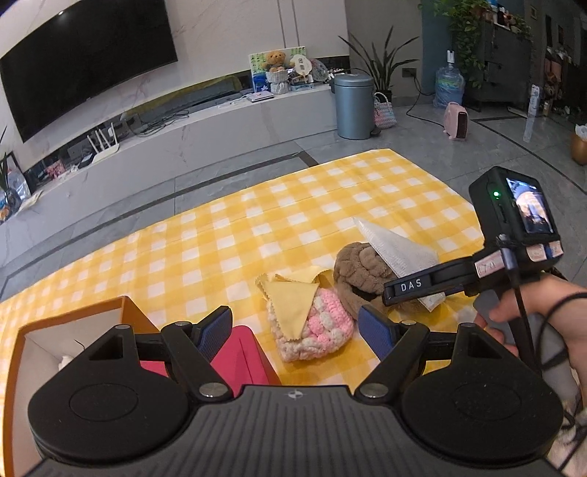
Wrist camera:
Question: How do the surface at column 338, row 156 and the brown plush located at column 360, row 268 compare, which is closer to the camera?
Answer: the brown plush located at column 360, row 268

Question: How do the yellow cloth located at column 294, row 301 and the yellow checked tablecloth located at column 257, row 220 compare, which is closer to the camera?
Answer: the yellow cloth

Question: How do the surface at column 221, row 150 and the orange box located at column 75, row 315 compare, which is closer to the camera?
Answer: the orange box located at column 75, row 315

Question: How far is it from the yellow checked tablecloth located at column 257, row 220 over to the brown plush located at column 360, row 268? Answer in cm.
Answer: I get 21.6 centimetres.

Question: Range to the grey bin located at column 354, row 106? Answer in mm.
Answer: 1435 millimetres, roughly.

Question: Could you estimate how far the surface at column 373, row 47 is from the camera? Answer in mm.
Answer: About 1540 millimetres.

